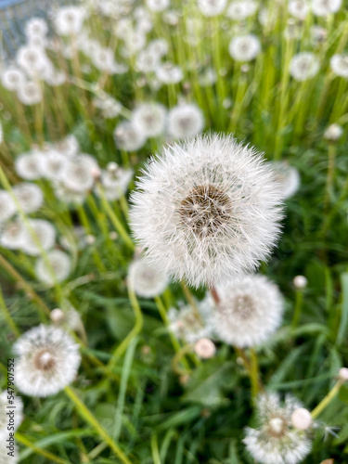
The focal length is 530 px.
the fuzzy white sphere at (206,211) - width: 5 cm.
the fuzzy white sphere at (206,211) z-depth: 17 cm.
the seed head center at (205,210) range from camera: 17 cm.
